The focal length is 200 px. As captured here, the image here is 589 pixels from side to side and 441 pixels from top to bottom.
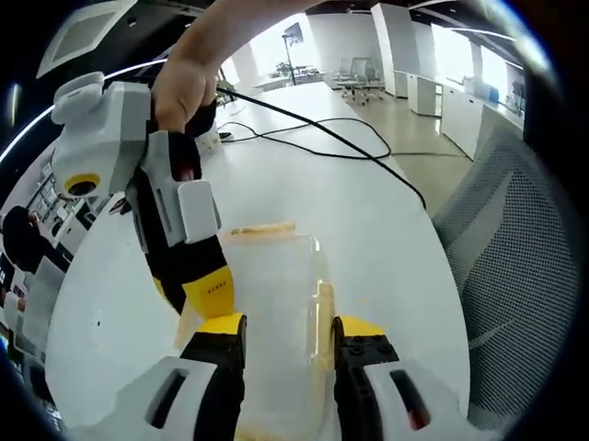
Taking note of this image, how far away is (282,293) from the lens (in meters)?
0.207

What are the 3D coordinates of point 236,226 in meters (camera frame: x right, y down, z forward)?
(-0.085, -0.001, 0.295)

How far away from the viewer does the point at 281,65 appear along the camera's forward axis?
2927 mm

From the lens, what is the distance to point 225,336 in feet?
0.251

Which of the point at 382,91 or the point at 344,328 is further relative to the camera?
the point at 382,91

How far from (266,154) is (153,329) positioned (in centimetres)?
42.7

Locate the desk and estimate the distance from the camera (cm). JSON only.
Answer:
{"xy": [368, 220], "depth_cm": 24.9}

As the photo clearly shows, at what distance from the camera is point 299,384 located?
5.38 inches

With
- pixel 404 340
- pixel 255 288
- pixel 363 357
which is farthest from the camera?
pixel 255 288

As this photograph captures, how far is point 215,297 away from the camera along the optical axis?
4.08 inches

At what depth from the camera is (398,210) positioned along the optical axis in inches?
9.81

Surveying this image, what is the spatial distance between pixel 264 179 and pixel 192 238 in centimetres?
29.5

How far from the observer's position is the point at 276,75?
312.7cm

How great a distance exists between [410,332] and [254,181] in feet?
1.166

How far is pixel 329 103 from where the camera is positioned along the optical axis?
2.275 feet

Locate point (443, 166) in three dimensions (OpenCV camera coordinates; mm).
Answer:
(1619, -649, 1539)

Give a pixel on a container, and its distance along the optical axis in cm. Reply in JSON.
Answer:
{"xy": [271, 276], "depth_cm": 22.5}

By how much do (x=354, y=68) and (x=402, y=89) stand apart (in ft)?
3.919

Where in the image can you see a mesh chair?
[525, 266]

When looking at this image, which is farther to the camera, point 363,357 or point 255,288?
point 255,288
